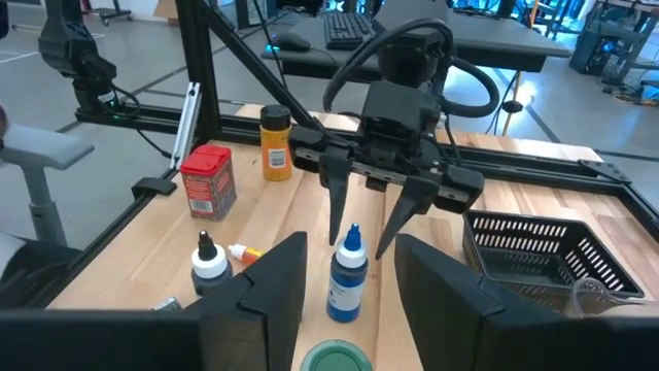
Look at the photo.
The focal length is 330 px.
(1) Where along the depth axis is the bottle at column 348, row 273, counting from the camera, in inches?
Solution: 11.8 in.
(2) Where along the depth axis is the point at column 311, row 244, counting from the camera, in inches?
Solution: 16.9 in.
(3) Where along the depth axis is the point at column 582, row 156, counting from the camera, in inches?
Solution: 25.7 in.
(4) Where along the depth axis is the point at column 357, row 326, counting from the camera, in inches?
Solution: 13.4 in.
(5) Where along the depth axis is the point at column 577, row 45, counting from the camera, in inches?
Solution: 166.0 in.
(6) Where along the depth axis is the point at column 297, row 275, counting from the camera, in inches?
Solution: 3.3 in.
